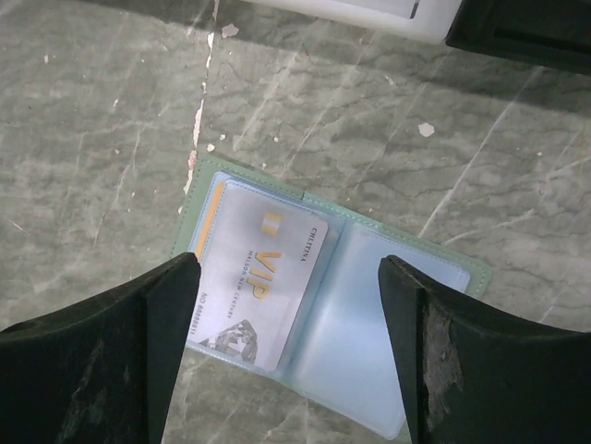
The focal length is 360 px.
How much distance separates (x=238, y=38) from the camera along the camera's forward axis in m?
0.19

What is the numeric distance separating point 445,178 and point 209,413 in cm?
18.8

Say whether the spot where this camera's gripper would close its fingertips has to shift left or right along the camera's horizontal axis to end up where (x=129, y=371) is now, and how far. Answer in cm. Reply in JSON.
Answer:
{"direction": "left", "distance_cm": 4.0}

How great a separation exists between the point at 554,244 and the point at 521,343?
15.8cm

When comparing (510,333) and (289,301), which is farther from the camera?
(289,301)

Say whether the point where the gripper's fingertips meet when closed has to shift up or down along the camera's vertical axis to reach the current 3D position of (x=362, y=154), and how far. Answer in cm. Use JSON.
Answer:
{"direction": "up", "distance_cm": 5.0}

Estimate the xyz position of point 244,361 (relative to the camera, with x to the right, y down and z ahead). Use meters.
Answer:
(-0.032, 0.077, 0.198)

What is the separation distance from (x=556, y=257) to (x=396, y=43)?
0.13 metres

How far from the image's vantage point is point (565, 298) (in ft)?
0.59

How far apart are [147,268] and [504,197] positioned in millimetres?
195

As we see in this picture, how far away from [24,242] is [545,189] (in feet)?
0.95

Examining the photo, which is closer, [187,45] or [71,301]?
[187,45]

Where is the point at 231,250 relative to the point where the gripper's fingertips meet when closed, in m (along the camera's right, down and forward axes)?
(-0.036, 0.000, 0.048)

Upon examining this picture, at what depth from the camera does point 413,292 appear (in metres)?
0.10

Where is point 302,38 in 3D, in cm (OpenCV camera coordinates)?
(0.0, -9.1, 18.2)

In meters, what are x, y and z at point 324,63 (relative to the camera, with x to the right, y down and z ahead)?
(0.011, -0.078, 0.182)

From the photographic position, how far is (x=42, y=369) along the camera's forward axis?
6.1 centimetres

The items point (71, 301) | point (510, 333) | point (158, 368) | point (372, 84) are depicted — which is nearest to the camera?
point (510, 333)

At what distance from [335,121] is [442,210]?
0.07 metres

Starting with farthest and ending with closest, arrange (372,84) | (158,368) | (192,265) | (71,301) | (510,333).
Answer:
1. (71,301)
2. (372,84)
3. (192,265)
4. (158,368)
5. (510,333)

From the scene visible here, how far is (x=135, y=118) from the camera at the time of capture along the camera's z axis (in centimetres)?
19.7

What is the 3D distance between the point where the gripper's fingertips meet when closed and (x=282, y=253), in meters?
0.05

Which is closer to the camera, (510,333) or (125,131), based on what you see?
(510,333)

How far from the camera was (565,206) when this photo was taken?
0.18m

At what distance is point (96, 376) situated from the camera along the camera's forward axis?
0.08 meters

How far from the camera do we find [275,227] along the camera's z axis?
0.19 metres

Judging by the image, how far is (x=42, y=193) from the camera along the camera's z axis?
0.21m
